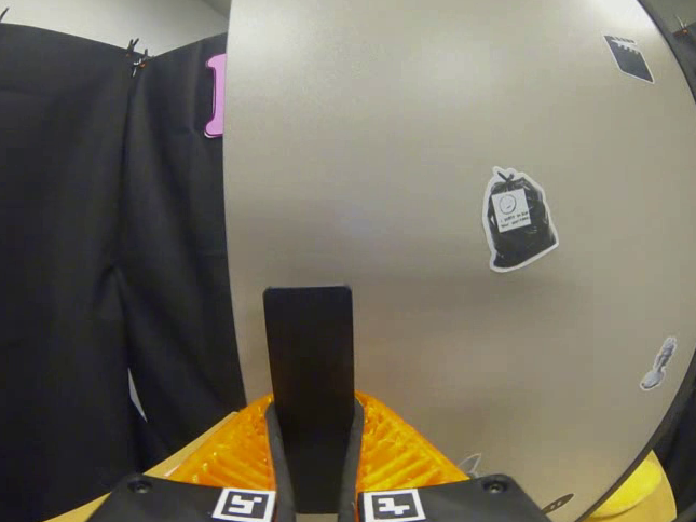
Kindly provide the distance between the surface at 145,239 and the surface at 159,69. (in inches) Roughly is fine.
roughly 31 inches

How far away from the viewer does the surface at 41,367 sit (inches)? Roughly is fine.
The surface at 41,367 sits about 29 inches away.

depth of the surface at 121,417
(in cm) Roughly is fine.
Looks like 102 centimetres.

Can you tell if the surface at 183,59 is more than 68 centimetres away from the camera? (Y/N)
Y

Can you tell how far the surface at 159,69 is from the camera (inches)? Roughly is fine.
Around 40 inches.

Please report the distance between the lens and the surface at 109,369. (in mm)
About 1015 millimetres.

